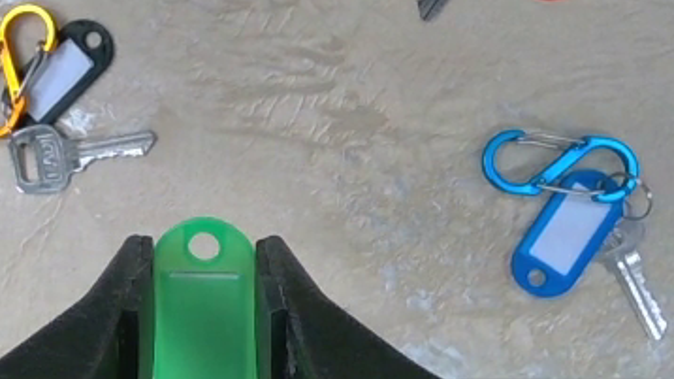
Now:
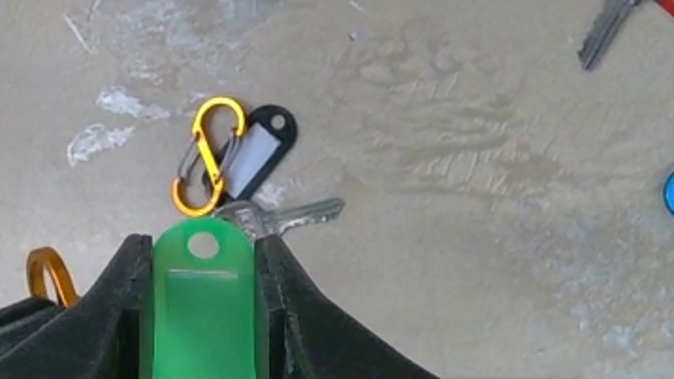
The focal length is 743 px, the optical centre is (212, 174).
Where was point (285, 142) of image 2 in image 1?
[99, 63]
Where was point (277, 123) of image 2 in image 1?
[93, 41]
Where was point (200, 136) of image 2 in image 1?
[3, 47]
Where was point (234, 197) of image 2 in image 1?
[36, 119]
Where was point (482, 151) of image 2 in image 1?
[309, 96]
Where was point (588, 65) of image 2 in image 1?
[426, 15]
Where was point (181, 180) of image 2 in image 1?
out of view
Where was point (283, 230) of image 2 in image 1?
[88, 162]
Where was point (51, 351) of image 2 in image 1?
on the gripper
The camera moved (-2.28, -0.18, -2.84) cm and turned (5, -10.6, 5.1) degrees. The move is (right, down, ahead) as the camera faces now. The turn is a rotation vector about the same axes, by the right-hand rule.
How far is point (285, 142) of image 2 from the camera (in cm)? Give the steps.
Match in image 1: (99, 63)
Lens distortion: small
Corrected for the turn = (99, 63) rotated by (-5, 10.6, -5.1) degrees = (231, 134)
Shift in x = 231 − 285 = -54 px
Pixels from centre = 231 − 212 = 19 px
Depth = (focal length × move right − pixels from centre × move ahead) / shift = (743 × (-2.28) − 19 × (-2.84)) / (-54) = (-1694.04 − (-53.96)) / (-54) = -1640.08 / (-54) = 30.4 cm
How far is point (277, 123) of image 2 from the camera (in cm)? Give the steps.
Match in image 1: (93, 41)
Lens distortion: small
Corrected for the turn = (93, 41) rotated by (-5, 10.6, -5.1) degrees = (224, 113)
Shift in x = 224 − 277 = -53 px
Pixels from centre = 224 − 212 = 12 px
Depth = (focal length × move right − pixels from centre × move ahead) / shift = (743 × (-2.28) − 12 × (-2.84)) / (-53) = (-1694.04 − (-34.08)) / (-53) = -1659.96 / (-53) = 31.3 cm
